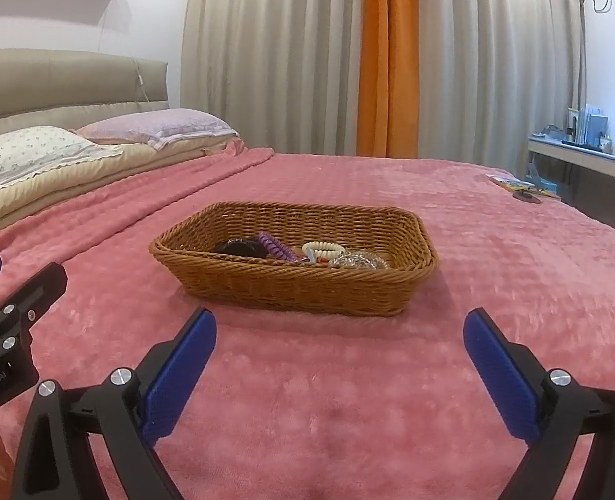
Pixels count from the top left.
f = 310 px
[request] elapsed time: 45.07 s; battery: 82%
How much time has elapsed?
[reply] 45.07 s.
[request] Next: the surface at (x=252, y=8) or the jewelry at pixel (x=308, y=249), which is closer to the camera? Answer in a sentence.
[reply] Checking the surface at (x=252, y=8) against the jewelry at pixel (x=308, y=249), the one with less depth is the jewelry at pixel (x=308, y=249).
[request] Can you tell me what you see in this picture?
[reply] I see my open gripper in front of a brown wicker basket of small items, including bracelet-like rings, on a bed with a pink blanket, with pillows, curtains and a desk behind it.
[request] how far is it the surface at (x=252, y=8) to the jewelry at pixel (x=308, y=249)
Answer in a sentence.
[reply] Measured point to point, the surface at (x=252, y=8) and the jewelry at pixel (x=308, y=249) are 2.25 m apart.
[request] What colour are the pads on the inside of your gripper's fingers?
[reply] Blue.
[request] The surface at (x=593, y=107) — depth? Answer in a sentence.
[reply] The z-distance from the camera to the surface at (x=593, y=107) is 1.24 m.
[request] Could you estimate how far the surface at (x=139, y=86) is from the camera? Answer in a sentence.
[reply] The surface at (x=139, y=86) is at a depth of 1.37 m.
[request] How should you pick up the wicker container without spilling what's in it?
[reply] Grip it firmly and keep it level.
